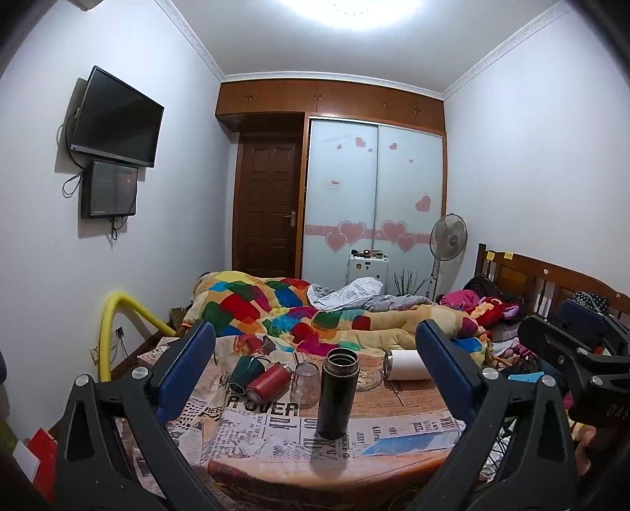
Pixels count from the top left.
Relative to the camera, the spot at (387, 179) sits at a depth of 235 cm.
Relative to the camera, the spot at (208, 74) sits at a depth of 178 cm.
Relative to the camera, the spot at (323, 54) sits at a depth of 174 cm.
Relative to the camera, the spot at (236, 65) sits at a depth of 189 cm.
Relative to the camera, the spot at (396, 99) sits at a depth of 218 cm.
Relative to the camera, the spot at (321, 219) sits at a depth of 244 cm.
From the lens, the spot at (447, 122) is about 219 cm away.
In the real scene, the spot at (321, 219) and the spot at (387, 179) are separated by 82 cm, point to point.
